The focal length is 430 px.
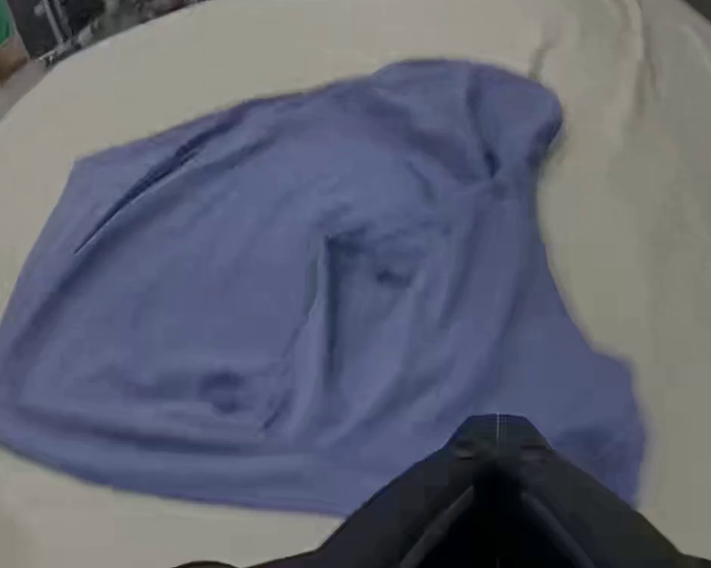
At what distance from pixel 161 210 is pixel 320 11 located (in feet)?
1.803

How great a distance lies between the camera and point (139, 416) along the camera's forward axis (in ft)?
0.937

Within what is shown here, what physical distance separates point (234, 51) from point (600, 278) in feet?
2.325

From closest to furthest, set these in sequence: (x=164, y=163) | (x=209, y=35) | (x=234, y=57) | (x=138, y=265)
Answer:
1. (x=138, y=265)
2. (x=164, y=163)
3. (x=234, y=57)
4. (x=209, y=35)

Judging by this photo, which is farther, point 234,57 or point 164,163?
point 234,57

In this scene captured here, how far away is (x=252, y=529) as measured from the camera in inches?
9.01

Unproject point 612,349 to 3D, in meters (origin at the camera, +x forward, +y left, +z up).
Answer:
(0.227, -0.152, -0.043)

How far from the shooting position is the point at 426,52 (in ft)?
1.704

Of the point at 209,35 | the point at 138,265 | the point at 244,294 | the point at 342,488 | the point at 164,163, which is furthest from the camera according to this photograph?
the point at 209,35

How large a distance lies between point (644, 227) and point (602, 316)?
9.3 centimetres

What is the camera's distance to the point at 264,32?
719 millimetres

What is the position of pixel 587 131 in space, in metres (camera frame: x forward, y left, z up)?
(0.350, -0.215, 0.147)

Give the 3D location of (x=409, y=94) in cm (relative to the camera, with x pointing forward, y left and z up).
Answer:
(38.8, -4.5, 18.2)

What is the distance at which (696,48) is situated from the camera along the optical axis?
41.2 cm

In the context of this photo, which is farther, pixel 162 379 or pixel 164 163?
pixel 164 163

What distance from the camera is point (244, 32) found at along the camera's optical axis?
0.751 m

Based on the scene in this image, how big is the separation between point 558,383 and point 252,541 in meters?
0.202

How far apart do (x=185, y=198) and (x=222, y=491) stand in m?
0.297

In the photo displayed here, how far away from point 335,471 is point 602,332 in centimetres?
18.2

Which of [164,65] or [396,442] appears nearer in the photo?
[396,442]

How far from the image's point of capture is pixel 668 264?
247 millimetres

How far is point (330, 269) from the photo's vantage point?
1.019ft

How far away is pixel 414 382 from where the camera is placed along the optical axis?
0.241 meters
